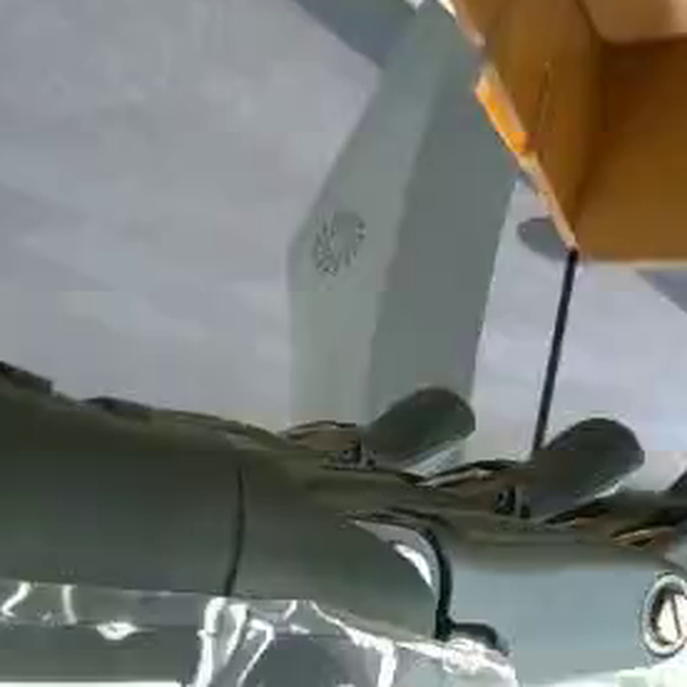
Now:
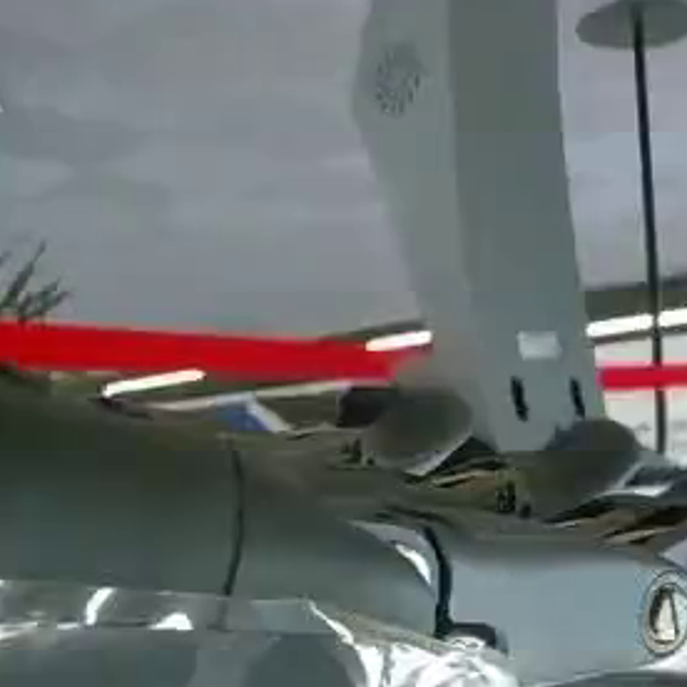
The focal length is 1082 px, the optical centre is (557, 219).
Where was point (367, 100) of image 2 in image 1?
[303, 257]
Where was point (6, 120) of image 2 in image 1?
out of view
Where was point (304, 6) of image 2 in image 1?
[266, 141]
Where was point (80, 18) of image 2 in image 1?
[45, 95]
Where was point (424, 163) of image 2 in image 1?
[342, 329]
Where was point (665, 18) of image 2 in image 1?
hidden
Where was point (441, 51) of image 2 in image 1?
[388, 228]
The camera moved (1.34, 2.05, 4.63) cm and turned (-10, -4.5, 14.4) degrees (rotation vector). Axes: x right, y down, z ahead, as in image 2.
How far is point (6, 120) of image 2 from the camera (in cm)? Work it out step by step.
Same point in image 1: out of view, so can't triangulate
Depth by eye: about 295.1 cm
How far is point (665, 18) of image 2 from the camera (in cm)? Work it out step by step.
Same point in image 1: hidden, so can't triangulate
Depth by eye: about 262.8 cm
